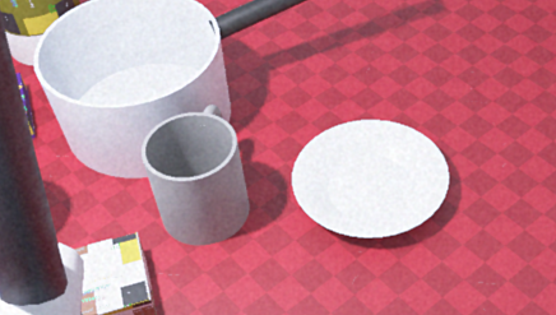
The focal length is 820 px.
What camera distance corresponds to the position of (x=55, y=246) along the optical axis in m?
0.52

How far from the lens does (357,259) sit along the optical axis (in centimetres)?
71.3

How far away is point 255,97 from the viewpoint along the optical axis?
2.843 ft

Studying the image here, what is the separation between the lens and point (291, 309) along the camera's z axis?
2.248 ft

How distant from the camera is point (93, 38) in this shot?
86.6cm

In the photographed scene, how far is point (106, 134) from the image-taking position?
2.500ft

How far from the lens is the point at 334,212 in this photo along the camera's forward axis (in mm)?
741

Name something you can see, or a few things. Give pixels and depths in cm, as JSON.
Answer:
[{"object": "mug", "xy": [203, 197], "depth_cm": 69.4}, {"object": "pot", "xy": [152, 63], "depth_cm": 91.1}]

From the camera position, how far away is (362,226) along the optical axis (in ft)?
2.37
